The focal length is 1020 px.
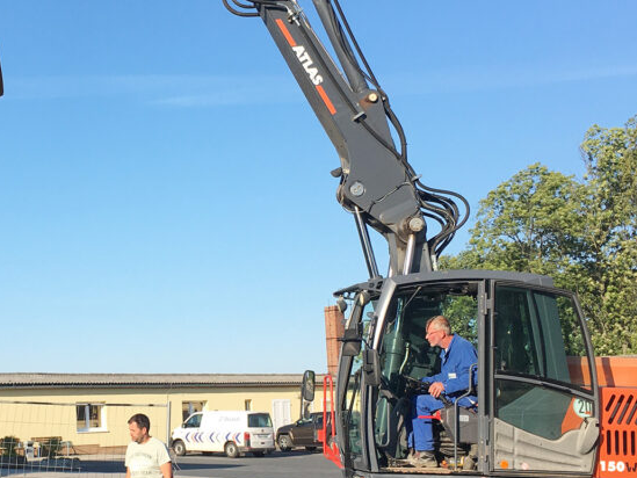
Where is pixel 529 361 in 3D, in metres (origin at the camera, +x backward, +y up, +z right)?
(-8.57, -1.01, 1.74)

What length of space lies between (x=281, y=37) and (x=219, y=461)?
1156 inches

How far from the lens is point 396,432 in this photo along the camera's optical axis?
8.48m

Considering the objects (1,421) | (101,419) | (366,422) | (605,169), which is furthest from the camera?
(605,169)

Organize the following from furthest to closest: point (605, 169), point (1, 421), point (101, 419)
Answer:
point (605, 169) > point (101, 419) > point (1, 421)

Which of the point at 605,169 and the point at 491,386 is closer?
the point at 491,386

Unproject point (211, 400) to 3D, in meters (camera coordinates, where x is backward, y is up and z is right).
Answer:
(-49.69, -7.96, -5.26)

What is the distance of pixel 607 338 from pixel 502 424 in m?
41.1

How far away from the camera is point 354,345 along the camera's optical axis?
838 cm

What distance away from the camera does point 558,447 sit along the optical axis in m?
8.49

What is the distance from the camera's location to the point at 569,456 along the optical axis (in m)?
8.50

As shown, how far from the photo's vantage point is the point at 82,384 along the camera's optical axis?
143 ft

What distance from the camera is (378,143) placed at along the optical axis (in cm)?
961

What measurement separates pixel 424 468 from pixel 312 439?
36317 mm

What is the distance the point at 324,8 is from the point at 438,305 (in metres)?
3.12

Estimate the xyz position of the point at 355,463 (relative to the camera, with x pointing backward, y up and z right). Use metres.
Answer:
(-8.53, -1.87, 0.30)

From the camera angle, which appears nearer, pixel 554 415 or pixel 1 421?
pixel 554 415

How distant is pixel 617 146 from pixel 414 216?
42.9 m

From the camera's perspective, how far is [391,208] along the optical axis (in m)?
9.45

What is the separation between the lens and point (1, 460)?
639 inches

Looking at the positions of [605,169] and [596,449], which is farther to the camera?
[605,169]

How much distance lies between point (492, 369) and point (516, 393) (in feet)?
1.08

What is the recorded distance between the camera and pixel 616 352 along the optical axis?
1910 inches
